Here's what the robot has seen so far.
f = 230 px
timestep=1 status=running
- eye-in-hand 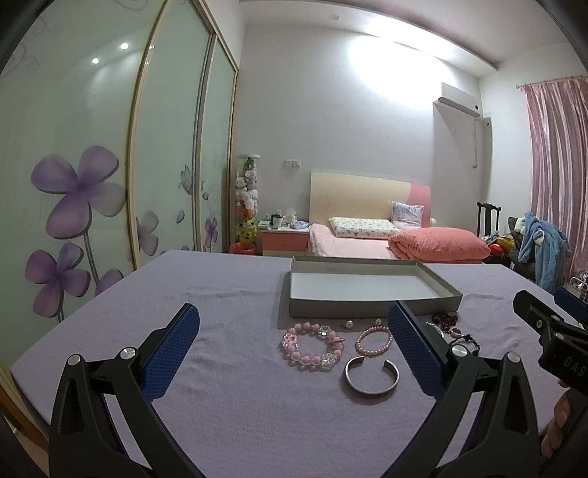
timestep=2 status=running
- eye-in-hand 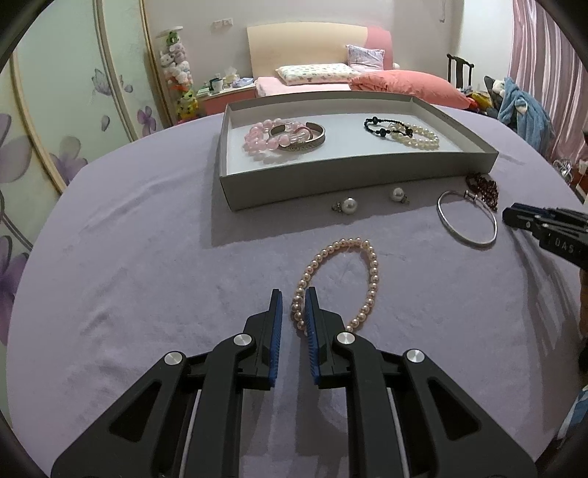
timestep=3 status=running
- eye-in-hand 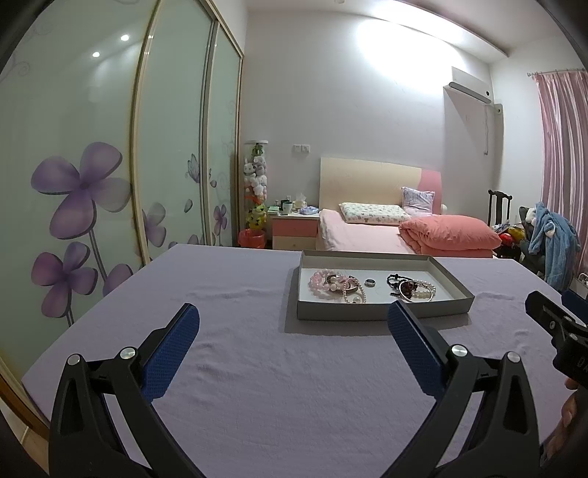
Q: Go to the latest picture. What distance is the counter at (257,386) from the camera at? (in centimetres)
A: 21 cm.
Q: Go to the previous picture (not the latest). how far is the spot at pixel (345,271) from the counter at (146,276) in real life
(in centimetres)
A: 14 cm.
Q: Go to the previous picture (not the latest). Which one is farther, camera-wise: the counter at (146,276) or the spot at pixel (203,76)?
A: The spot at pixel (203,76).
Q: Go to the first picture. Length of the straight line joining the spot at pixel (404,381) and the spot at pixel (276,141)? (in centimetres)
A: 240 cm.
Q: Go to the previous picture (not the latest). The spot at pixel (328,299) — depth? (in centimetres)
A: 13 cm.
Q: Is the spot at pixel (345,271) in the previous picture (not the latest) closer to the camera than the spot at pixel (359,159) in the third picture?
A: Yes.
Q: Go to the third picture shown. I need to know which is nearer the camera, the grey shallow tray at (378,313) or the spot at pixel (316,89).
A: The grey shallow tray at (378,313).
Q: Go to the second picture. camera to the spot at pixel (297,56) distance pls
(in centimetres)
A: 157 cm.
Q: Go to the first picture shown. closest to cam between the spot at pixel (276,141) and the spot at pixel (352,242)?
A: The spot at pixel (352,242).
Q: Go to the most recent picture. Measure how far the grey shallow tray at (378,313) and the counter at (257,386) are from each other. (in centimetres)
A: 20 cm.
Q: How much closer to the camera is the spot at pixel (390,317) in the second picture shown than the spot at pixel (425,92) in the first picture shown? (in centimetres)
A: 195 cm.
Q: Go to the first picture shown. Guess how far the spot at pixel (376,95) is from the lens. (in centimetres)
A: 211 cm.
